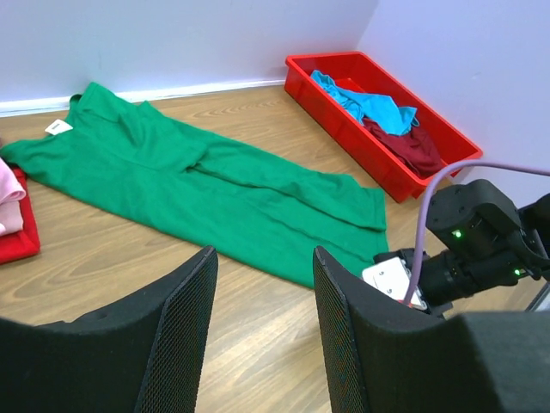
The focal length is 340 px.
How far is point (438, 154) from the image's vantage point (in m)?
0.82

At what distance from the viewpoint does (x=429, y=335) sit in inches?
1.62

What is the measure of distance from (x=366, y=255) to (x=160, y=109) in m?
0.47

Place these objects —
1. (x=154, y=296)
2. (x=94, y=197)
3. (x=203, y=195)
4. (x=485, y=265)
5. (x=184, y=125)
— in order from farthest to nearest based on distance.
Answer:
(x=184, y=125) → (x=203, y=195) → (x=94, y=197) → (x=485, y=265) → (x=154, y=296)

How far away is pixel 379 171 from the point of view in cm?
69.0

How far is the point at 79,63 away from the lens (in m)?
0.56

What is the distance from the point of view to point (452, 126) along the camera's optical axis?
2.695ft

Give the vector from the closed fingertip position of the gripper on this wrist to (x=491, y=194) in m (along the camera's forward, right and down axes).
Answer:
(0.160, 0.205, -0.034)

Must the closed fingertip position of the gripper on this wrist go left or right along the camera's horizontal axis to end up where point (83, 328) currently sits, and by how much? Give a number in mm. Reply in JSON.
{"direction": "left", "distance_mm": 29}

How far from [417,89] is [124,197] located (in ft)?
2.47

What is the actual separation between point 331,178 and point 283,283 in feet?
0.85

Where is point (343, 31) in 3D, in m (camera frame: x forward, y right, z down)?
(0.864, 0.171, -0.463)

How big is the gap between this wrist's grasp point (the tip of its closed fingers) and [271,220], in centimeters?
40.4

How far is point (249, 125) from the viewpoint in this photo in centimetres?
70.2

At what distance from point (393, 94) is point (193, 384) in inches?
36.74

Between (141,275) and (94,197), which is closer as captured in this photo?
(141,275)

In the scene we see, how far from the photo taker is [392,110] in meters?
0.82

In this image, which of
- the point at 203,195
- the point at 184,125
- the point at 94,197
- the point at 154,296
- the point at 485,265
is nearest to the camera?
the point at 154,296

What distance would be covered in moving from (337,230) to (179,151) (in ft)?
0.99

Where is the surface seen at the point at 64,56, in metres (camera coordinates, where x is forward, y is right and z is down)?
(0.544, -0.347, -0.252)

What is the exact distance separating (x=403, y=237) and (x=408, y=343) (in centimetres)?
62.4

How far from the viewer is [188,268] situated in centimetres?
11.4

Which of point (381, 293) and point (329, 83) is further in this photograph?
point (329, 83)

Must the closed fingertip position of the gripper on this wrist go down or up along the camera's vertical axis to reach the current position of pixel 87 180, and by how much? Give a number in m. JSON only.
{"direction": "up", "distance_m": 0.063}

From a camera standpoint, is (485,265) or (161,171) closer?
(485,265)

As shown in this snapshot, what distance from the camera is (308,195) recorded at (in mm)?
615

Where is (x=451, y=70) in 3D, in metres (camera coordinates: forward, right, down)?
(0.785, 0.411, -0.329)
